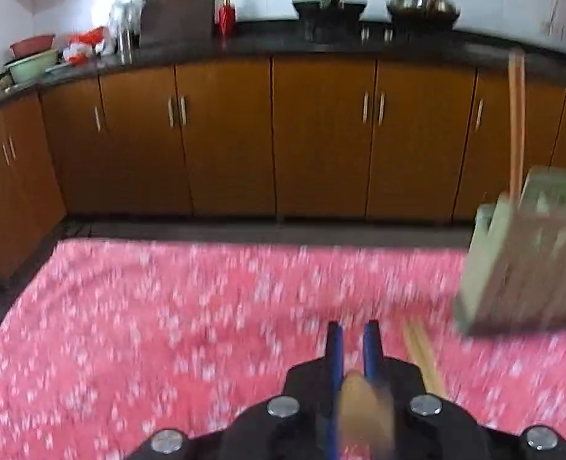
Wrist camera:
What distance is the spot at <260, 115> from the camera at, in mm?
About 1392 mm
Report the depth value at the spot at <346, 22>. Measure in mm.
About 1365 mm
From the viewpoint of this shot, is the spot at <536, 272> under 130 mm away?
No
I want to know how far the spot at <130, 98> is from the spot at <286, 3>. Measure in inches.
About 34.6 in
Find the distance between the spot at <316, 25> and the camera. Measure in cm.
About 140.1 cm
